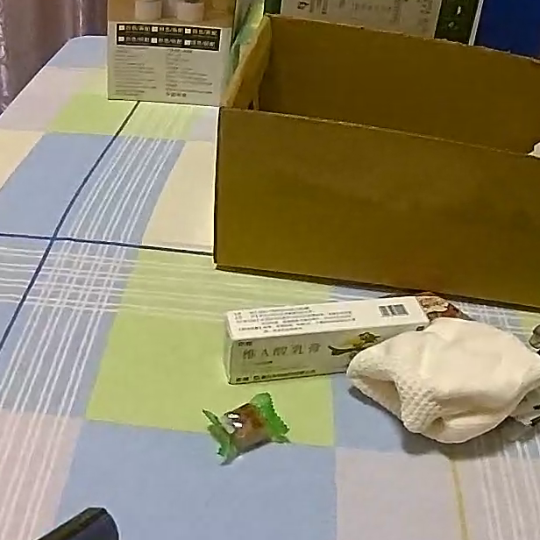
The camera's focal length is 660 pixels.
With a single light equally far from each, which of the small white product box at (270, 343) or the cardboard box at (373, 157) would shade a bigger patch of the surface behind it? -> the cardboard box
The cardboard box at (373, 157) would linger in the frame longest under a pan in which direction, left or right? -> right
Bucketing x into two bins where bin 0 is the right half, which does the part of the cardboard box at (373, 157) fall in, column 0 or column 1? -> column 0
